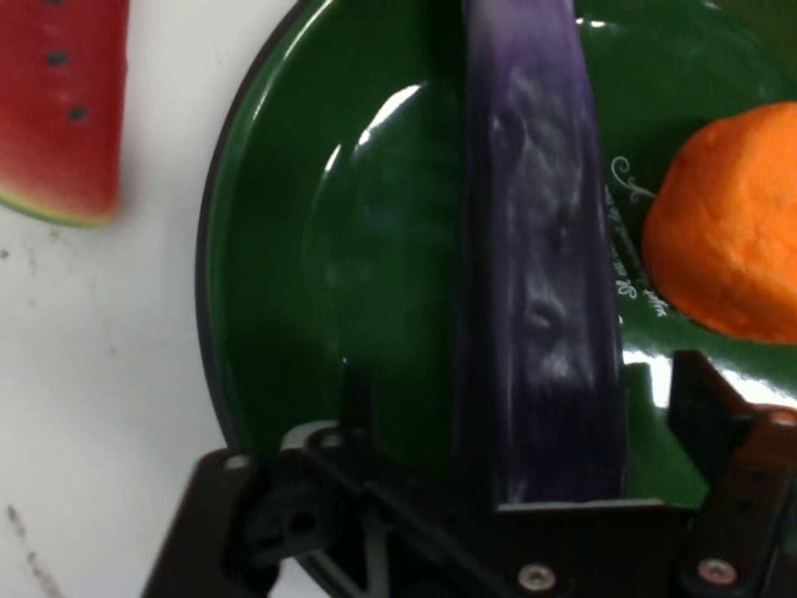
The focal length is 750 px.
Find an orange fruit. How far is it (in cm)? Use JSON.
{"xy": [720, 224], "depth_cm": 18.2}
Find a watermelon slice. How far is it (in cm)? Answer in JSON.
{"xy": [62, 46], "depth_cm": 21.6}
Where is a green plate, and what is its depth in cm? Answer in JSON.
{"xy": [328, 248], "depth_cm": 21.8}
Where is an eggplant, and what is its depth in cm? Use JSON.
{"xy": [541, 430], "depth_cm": 18.0}
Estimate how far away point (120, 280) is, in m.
0.23
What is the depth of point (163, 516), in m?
0.22
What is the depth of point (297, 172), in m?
0.21
